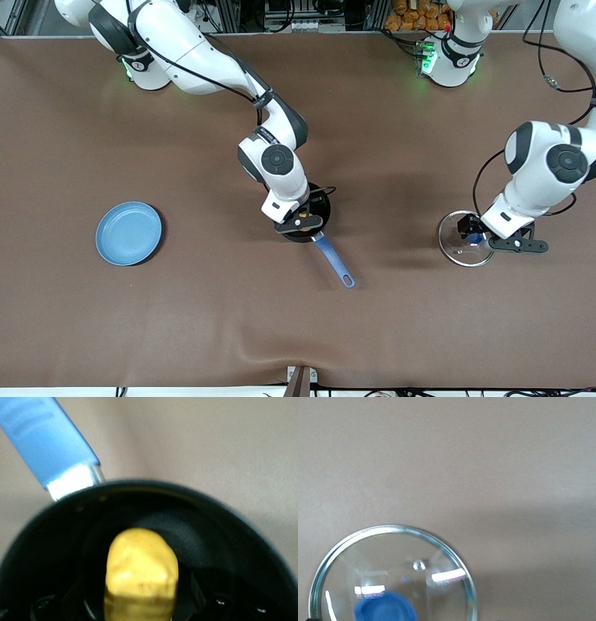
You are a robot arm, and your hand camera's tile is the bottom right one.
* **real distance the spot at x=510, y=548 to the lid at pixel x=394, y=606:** 13 cm
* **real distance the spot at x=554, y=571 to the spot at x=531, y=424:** 15 cm
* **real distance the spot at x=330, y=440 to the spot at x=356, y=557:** 12 cm
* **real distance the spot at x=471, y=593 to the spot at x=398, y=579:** 8 cm
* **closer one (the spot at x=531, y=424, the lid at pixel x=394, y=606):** the lid at pixel x=394, y=606
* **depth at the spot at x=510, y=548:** 30 cm
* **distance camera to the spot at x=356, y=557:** 29 cm
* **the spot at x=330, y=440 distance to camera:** 30 cm
